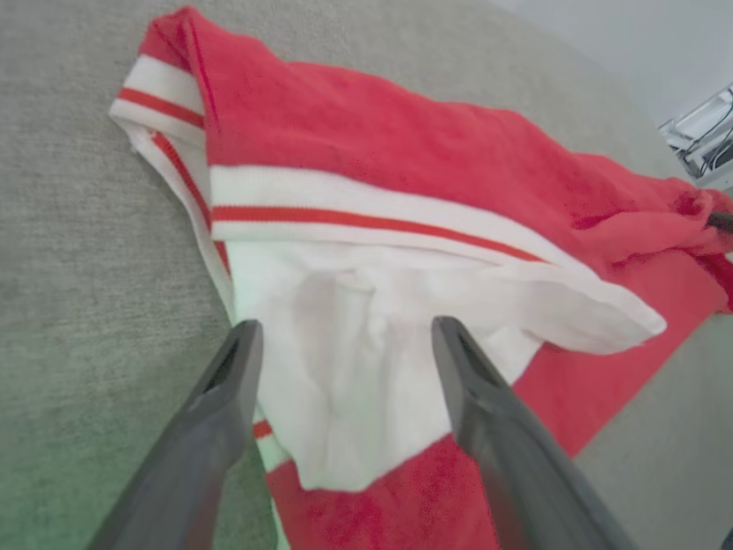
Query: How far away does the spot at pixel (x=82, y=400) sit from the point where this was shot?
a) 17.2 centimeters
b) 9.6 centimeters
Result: b
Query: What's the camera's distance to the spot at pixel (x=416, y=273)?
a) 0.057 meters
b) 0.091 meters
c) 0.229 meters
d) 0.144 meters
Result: d
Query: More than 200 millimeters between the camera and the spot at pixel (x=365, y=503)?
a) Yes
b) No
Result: b
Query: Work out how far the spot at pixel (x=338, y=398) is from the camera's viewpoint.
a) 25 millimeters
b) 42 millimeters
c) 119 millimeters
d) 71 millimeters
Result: c
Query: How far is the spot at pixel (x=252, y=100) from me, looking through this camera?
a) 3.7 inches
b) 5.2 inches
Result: b
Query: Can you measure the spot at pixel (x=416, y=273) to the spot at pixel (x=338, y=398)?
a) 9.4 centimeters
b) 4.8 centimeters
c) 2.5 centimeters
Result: b
